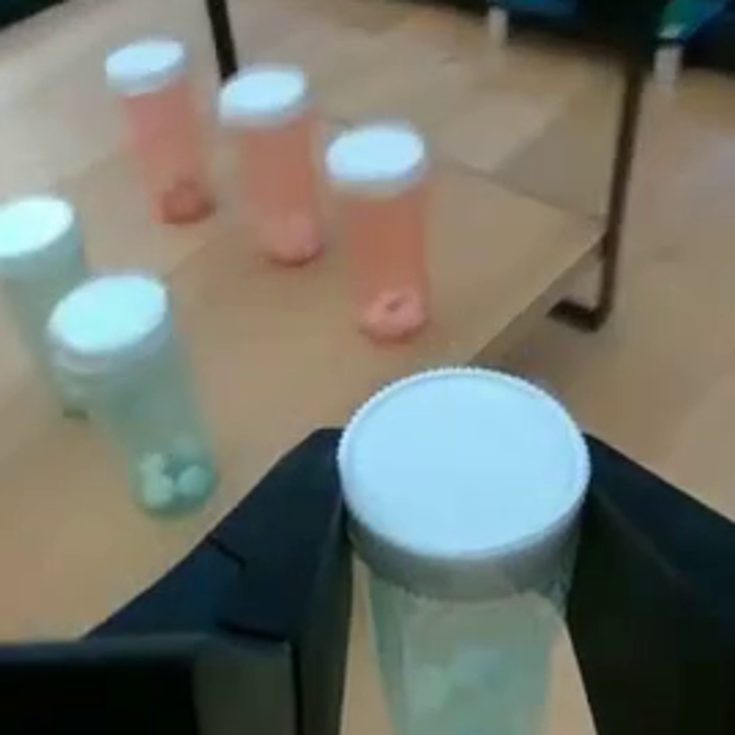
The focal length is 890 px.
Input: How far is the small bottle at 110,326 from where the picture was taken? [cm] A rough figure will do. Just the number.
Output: 19
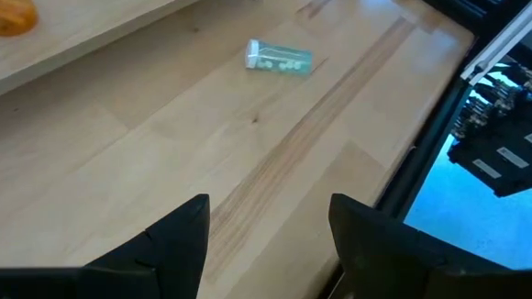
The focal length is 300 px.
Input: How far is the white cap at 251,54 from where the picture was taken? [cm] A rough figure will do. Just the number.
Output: 28
